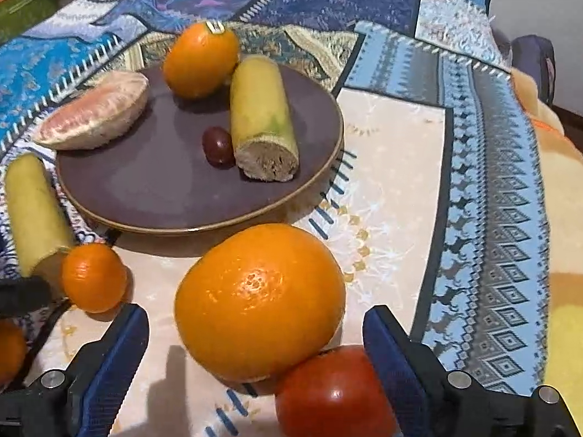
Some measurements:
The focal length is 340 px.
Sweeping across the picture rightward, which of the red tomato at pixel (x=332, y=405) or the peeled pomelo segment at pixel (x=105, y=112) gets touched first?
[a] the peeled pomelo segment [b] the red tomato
a
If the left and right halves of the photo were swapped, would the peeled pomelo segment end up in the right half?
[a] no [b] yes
b
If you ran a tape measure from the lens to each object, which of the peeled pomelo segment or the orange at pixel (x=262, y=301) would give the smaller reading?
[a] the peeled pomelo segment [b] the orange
b
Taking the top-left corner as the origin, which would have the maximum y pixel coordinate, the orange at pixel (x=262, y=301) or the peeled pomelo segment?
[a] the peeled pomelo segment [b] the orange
b
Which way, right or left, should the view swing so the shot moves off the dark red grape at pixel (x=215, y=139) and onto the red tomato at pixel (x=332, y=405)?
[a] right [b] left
a
